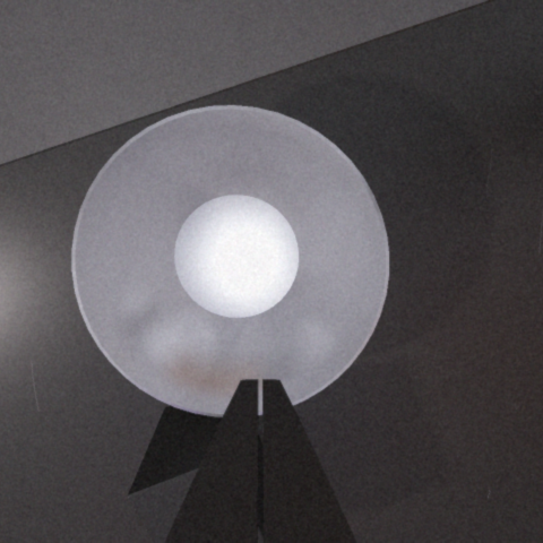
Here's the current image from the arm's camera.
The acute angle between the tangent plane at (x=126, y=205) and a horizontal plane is 54°.
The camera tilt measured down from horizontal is 79°.
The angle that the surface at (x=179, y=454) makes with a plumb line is 0°.
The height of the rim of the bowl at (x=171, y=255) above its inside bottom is 5.4 cm.
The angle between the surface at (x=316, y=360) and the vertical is 34°.
